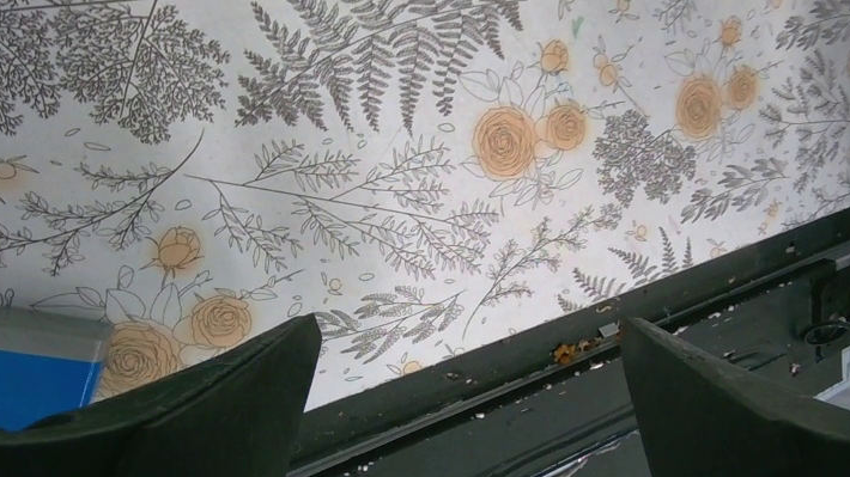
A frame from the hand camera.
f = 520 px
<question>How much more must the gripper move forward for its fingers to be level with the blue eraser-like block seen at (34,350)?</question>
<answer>0.021 m</answer>
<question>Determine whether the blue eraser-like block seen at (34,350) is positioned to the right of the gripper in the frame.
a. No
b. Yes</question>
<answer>a</answer>
